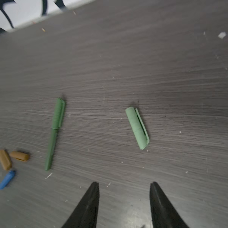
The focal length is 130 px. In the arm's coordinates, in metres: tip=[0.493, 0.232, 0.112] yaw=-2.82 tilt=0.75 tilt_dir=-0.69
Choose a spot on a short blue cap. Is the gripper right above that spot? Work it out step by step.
Short blue cap: at (6, 179)
Going straight down, the gripper lands at: (153, 163)
Offset right in the picture ≈ -0.351 m
Offset up in the picture ≈ -0.059 m
Picture right, in the arm's axes = (cos(yaw), sin(yaw)) = (cos(-2.82), sin(-2.82)) = (-0.949, -0.316)
Picture up, in the arm's axes = (-sin(yaw), cos(yaw)) = (0.316, -0.949)
Move = offset right * picture right + offset up * picture up = -0.351 * (-0.949, -0.316) + (-0.059) * (0.316, -0.949) = (0.314, 0.167) m
New position = tip + move = (0.493, 0.232) + (0.314, 0.167) = (0.807, 0.399) m
Length of the move = sqrt(0.314^2 + 0.167^2) = 0.356 m
Lined up (within 0.02 m)? 0.356 >= 0.02, so no
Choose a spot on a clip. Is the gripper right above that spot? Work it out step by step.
Clip: at (137, 128)
Going straight down, the gripper lands at: (153, 163)
Offset right in the picture ≈ -0.019 m
Offset up in the picture ≈ 0.045 m
Picture right, in the arm's axes = (cos(yaw), sin(yaw)) = (cos(-2.82), sin(-2.82)) = (-0.949, -0.316)
Picture up, in the arm's axes = (-sin(yaw), cos(yaw)) = (0.316, -0.949)
Move = offset right * picture right + offset up * picture up = -0.019 * (-0.949, -0.316) + 0.045 * (0.316, -0.949) = (0.032, -0.037) m
New position = tip + move = (0.493, 0.232) + (0.032, -0.037) = (0.525, 0.195) m
Length of the move = sqrt(0.032^2 + (-0.037)^2) = 0.049 m
Lined up (within 0.02 m)? 0.049 >= 0.02, so no
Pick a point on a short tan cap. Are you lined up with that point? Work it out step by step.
Short tan cap: at (4, 159)
Going straight down, the gripper lands at: (153, 163)
Offset right in the picture ≈ -0.368 m
Offset up in the picture ≈ -0.017 m, after correcting for the viewing angle (in raw pixels, the point is above the landing spot)
Picture right, in the arm's axes = (cos(yaw), sin(yaw)) = (cos(-2.82), sin(-2.82)) = (-0.949, -0.316)
Picture up, in the arm's axes = (-sin(yaw), cos(yaw)) = (0.316, -0.949)
Move = offset right * picture right + offset up * picture up = -0.368 * (-0.949, -0.316) + (-0.017) * (0.316, -0.949) = (0.344, 0.132) m
New position = tip + move = (0.493, 0.232) + (0.344, 0.132) = (0.837, 0.364) m
Length of the move = sqrt(0.344^2 + 0.132^2) = 0.368 m
Lined up (within 0.02 m)? 0.368 >= 0.02, so no
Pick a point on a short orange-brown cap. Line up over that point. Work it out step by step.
Short orange-brown cap: at (19, 156)
Going straight down, the gripper lands at: (153, 163)
Offset right in the picture ≈ -0.300 m
Offset up in the picture ≈ -0.004 m
Picture right, in the arm's axes = (cos(yaw), sin(yaw)) = (cos(-2.82), sin(-2.82)) = (-0.949, -0.316)
Picture up, in the arm's axes = (-sin(yaw), cos(yaw)) = (0.316, -0.949)
Move = offset right * picture right + offset up * picture up = -0.300 * (-0.949, -0.316) + (-0.004) * (0.316, -0.949) = (0.283, 0.099) m
New position = tip + move = (0.493, 0.232) + (0.283, 0.099) = (0.776, 0.331) m
Length of the move = sqrt(0.283^2 + 0.099^2) = 0.300 m
Lined up already (within 0.02 m)? 0.300 >= 0.02, so no
